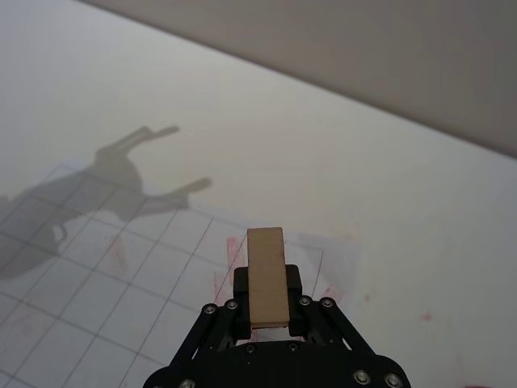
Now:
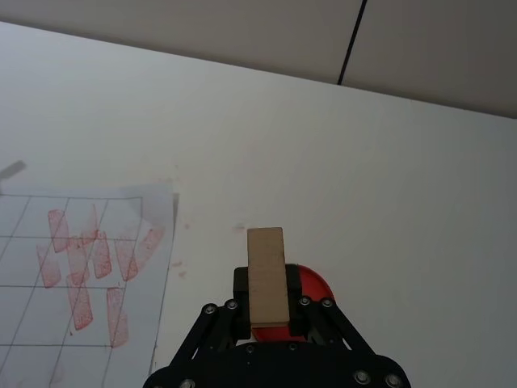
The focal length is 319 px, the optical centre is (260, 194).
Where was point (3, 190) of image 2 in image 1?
[190, 203]
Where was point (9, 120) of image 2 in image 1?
[204, 135]
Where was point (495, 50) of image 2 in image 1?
out of view
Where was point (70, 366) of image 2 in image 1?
out of view
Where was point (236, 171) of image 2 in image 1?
[425, 247]
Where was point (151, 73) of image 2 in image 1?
[337, 115]
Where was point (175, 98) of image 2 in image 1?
[361, 146]
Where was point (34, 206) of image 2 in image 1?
[215, 228]
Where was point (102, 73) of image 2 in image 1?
[290, 105]
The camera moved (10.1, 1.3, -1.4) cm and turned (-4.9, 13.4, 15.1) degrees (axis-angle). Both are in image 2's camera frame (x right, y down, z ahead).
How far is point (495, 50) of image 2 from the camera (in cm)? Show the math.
Match in image 1: out of view, so can't triangulate
Depth ≈ 34.8 cm
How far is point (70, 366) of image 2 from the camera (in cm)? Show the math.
Match in image 1: out of view, so can't triangulate
Depth ≈ 20.9 cm
